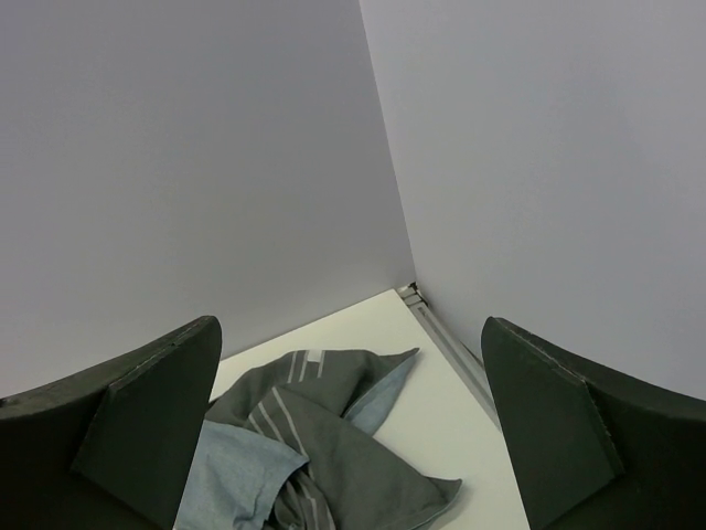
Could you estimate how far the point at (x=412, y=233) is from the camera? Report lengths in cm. 85.7
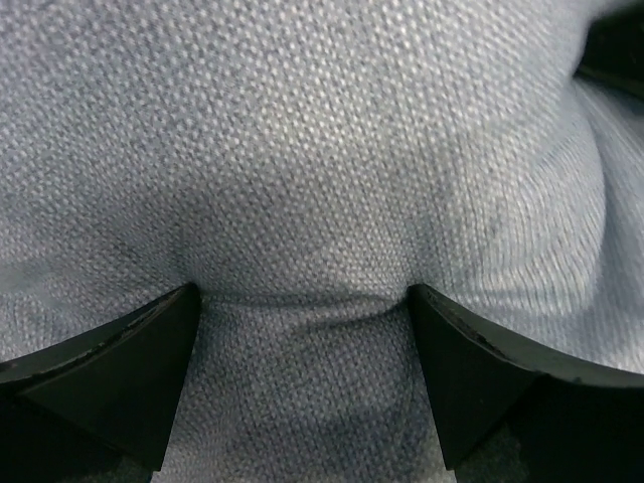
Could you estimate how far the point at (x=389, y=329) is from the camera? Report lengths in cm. 13.9
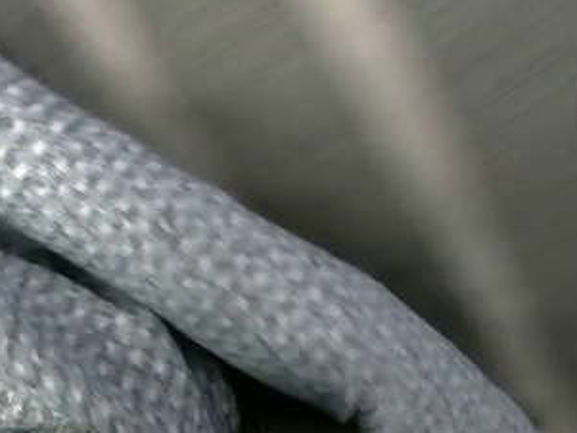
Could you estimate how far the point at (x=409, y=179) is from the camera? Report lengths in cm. 13.3
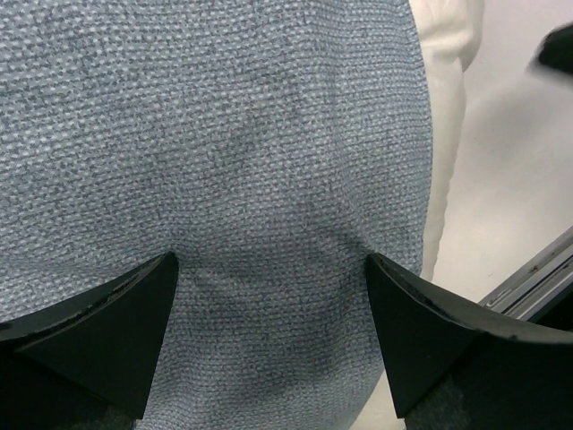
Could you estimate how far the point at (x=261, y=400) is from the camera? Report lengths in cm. 16.4
